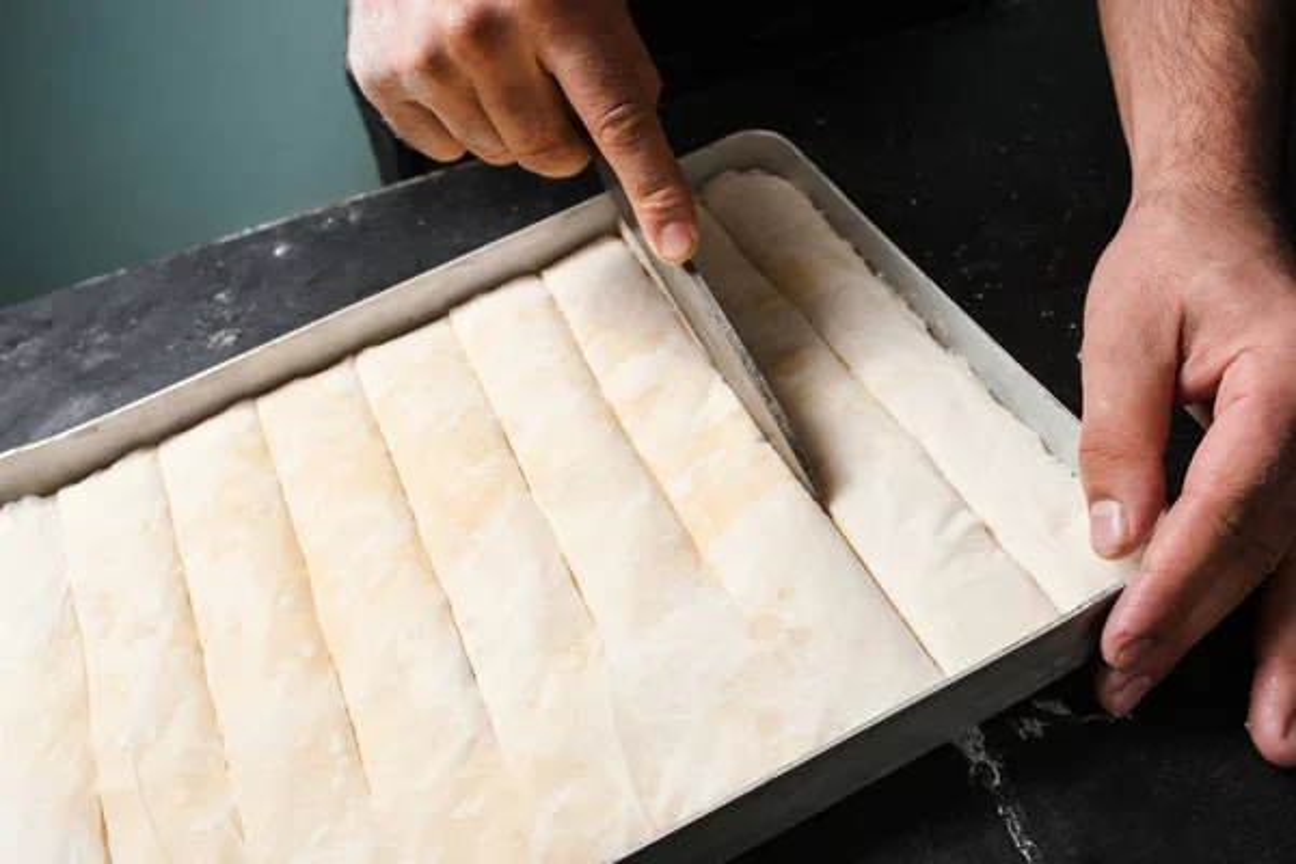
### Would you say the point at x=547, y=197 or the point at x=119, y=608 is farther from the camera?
the point at x=547, y=197

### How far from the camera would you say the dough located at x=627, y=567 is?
roughly 55.7 cm

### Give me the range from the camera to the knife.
roughly 59.5 cm

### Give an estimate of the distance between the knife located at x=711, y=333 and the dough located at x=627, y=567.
roughly 9.7 cm

